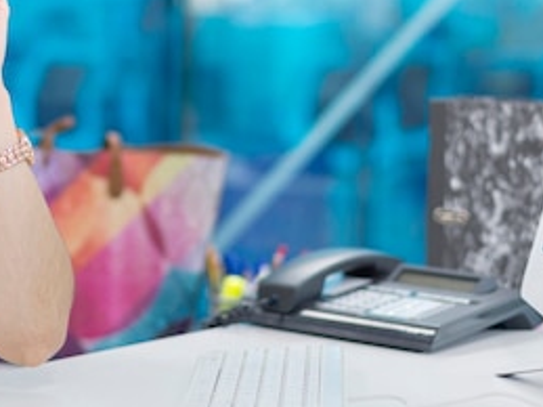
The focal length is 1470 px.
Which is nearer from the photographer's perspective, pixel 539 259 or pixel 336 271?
pixel 539 259

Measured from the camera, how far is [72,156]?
271cm

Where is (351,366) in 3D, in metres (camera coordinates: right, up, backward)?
(0.08, -0.17, -1.59)

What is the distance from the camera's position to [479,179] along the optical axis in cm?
211

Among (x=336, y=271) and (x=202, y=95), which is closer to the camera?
(x=336, y=271)

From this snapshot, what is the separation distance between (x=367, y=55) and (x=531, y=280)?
84.9 inches

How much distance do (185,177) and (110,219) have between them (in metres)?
0.16

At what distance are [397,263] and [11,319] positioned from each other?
57cm

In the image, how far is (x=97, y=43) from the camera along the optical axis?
384 cm

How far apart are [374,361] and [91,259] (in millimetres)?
1174

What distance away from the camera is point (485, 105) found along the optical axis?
211cm

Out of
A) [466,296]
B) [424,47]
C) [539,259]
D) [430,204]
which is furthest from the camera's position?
[424,47]

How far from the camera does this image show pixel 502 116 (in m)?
2.10

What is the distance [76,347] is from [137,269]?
0.62 feet

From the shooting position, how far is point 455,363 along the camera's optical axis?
162cm

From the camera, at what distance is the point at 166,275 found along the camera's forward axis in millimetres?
2739

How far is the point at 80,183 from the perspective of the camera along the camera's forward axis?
271 centimetres

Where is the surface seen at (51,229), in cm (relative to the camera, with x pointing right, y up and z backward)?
(-25, -3, -165)

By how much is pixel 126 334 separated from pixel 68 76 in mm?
1248

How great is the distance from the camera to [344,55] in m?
3.69

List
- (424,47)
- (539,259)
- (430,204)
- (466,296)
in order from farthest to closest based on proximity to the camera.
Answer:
1. (424,47)
2. (430,204)
3. (466,296)
4. (539,259)

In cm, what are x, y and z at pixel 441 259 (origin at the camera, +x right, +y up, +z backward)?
(24, -8, -216)

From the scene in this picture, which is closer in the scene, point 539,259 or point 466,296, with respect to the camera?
point 539,259
